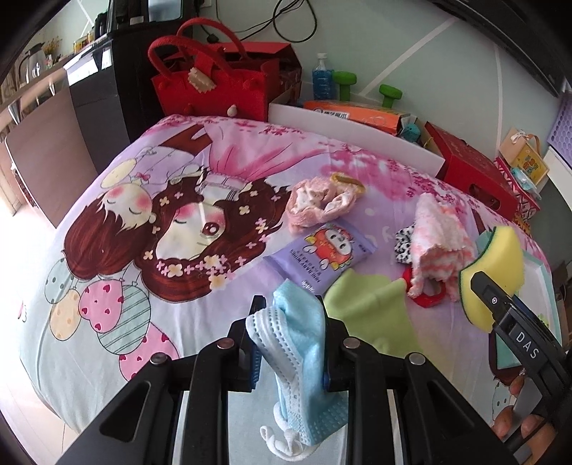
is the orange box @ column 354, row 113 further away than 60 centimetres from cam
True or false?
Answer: False
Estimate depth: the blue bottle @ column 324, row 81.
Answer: Approximately 51.4 centimetres.
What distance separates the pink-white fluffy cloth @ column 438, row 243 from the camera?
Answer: Its depth is about 17.3 centimetres.
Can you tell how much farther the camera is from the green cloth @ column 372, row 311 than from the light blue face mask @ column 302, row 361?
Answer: About 9.5 centimetres.
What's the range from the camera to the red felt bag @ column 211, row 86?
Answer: About 35.7 centimetres from the camera.
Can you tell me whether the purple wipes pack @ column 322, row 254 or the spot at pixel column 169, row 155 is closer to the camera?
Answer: It's the purple wipes pack @ column 322, row 254.
